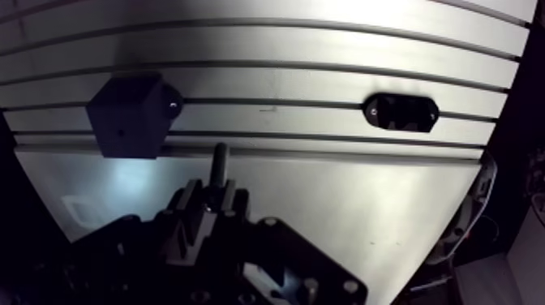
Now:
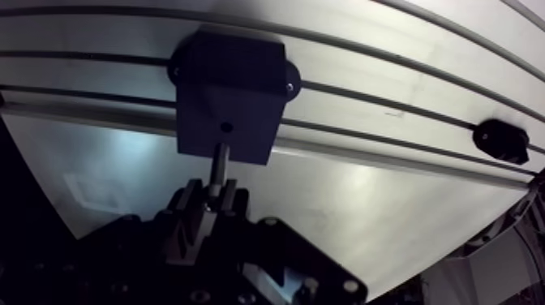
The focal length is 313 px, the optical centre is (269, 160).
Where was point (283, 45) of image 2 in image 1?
[160, 76]
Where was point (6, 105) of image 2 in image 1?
[18, 146]
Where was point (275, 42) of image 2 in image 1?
[154, 75]
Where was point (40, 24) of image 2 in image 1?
[30, 87]
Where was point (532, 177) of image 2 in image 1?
[480, 151]
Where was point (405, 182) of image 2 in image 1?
[316, 174]
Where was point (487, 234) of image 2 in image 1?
[458, 226]
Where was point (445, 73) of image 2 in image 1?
[298, 63]
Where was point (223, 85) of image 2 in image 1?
[109, 105]
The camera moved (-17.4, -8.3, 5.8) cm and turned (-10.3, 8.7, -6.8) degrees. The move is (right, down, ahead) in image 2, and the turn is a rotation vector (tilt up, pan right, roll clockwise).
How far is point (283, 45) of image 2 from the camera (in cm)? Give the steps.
In image 1: (160, 76)
Lens distortion: too large to triangulate
Depth ~ 24.1 cm
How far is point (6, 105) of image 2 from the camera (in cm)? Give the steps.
In image 1: (18, 146)
Lens distortion: too large to triangulate
Depth ~ 27.8 cm
